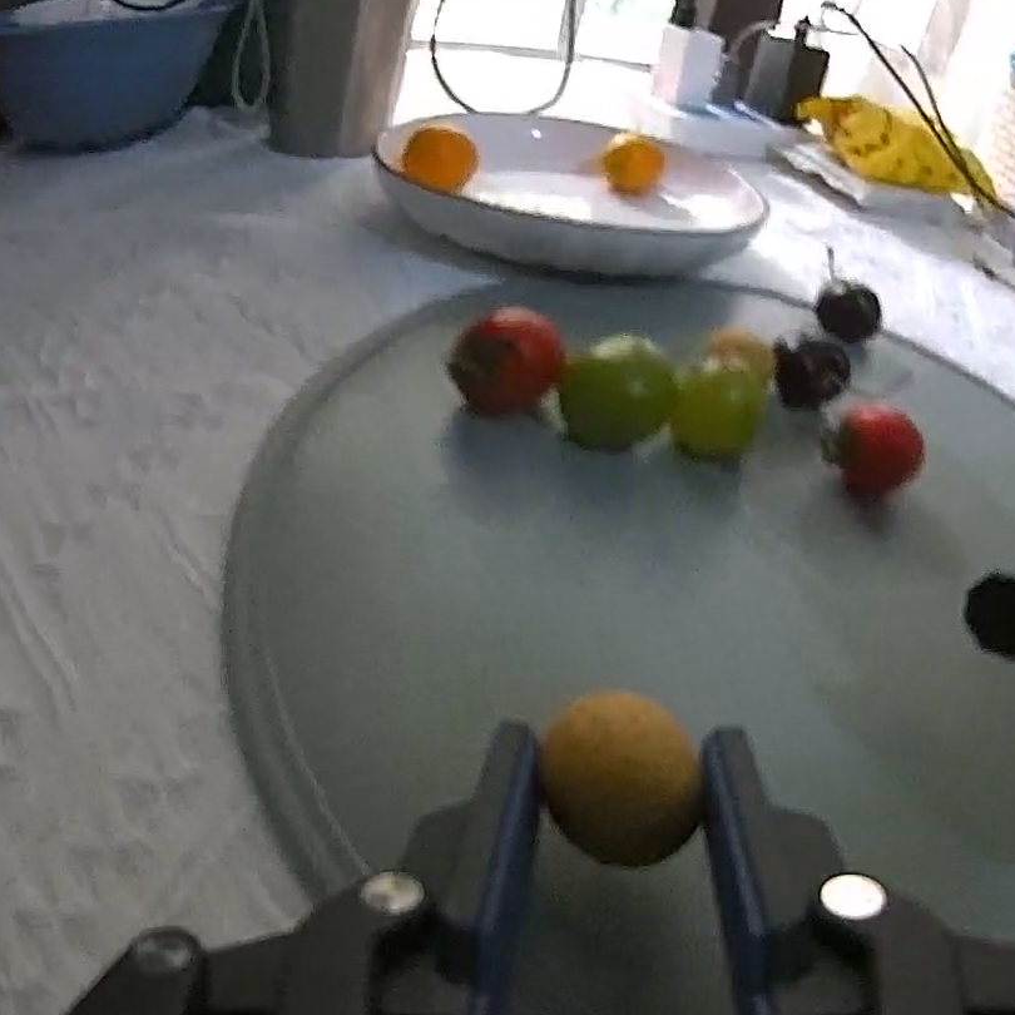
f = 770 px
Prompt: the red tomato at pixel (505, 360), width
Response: Roughly 3.1 cm.

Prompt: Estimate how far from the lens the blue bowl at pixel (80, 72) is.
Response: The depth is 25.8 cm.

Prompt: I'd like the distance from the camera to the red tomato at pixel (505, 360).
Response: It's about 19.3 cm away.

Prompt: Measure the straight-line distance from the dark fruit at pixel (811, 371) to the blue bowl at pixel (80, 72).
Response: About 38.2 cm, straight-line.

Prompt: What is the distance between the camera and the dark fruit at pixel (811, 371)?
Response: 23.8 cm or so.

